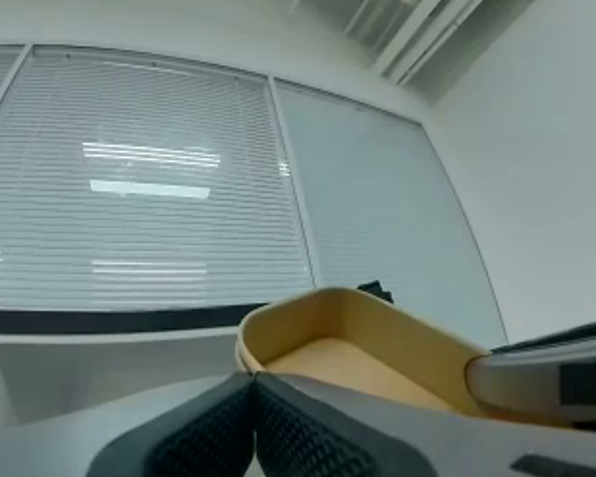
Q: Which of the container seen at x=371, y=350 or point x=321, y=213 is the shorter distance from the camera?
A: The container seen at x=371, y=350, I think.
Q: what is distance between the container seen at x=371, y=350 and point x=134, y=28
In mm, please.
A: The distance is about 1511mm.
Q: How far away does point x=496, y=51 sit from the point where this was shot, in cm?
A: I'd estimate 151.8cm.
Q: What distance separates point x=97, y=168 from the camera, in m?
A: It's 0.741m away.
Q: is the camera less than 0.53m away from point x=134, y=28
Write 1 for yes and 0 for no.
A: 0
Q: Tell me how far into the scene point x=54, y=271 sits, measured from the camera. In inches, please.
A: The camera is 23.2in from point x=54, y=271.
